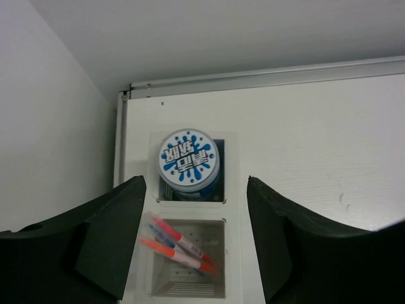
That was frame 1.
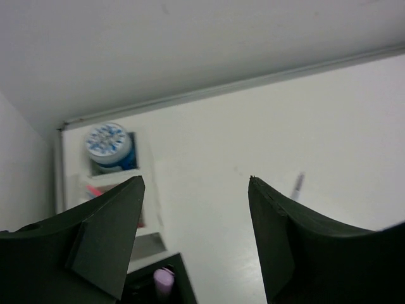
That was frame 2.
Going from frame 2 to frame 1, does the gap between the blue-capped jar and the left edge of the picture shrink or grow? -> Grow
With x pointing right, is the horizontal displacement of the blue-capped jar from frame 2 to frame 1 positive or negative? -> Positive
